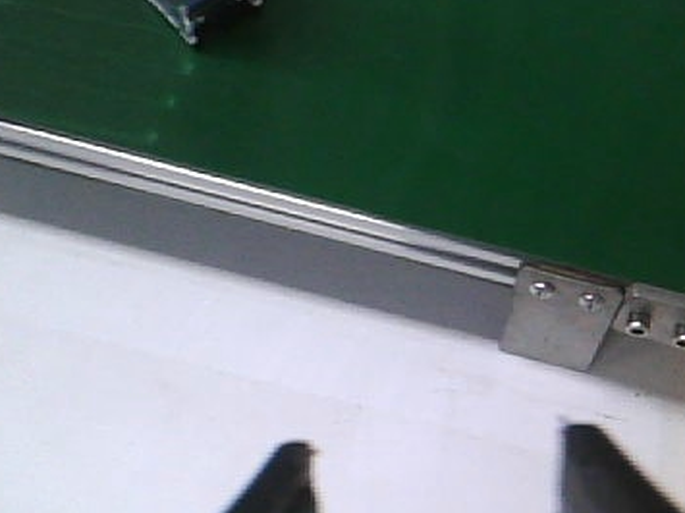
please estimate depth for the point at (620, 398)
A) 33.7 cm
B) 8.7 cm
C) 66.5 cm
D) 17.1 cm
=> A) 33.7 cm
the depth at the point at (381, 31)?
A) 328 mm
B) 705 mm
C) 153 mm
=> A) 328 mm
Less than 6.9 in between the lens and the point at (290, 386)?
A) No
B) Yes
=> A) No
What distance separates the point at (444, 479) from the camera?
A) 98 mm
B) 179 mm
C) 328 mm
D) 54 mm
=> C) 328 mm
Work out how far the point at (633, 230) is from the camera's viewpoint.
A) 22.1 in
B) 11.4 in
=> B) 11.4 in
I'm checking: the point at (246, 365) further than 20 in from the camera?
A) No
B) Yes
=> A) No
